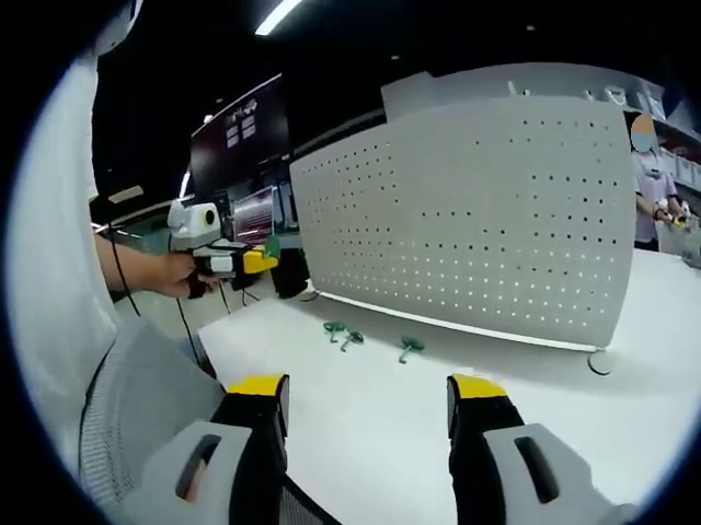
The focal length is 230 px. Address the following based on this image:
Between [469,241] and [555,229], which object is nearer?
[555,229]

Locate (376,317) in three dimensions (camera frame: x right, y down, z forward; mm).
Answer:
(26, 102, 483)

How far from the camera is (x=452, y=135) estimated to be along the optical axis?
28.2 cm

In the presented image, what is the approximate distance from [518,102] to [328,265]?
1.743 feet

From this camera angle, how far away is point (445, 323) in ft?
1.32

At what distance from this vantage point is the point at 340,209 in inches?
19.14

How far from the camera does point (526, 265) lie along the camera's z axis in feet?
0.90

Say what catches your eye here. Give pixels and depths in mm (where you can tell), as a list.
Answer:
- person (651,175)
- table (372,405): 261 mm

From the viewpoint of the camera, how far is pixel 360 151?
39.9 cm

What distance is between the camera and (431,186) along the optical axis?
1.107 feet

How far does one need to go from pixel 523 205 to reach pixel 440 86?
306.7cm

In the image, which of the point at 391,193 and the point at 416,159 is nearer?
the point at 416,159

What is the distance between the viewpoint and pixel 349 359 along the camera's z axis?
0.36 m

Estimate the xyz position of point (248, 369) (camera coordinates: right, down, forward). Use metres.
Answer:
(-0.210, 0.182, 0.356)

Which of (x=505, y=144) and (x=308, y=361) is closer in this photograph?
(x=505, y=144)

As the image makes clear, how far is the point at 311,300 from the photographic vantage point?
62.1 centimetres

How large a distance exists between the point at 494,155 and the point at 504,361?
0.974ft

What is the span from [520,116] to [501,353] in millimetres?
349
